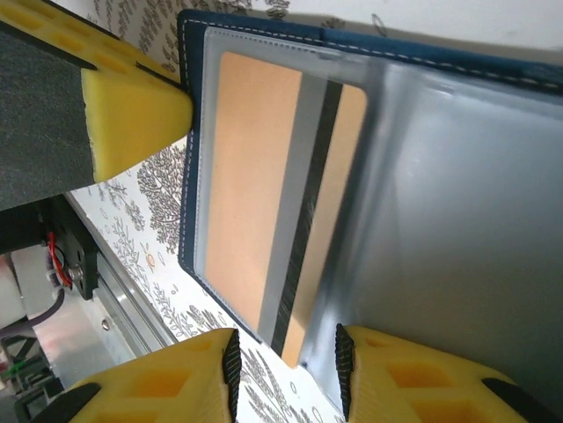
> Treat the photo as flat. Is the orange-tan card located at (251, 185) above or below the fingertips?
above
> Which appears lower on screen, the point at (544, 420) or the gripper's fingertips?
the point at (544, 420)
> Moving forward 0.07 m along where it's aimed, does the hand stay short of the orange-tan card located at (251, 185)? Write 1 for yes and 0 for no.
0
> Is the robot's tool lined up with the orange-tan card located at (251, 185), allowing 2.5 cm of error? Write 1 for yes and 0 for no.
0
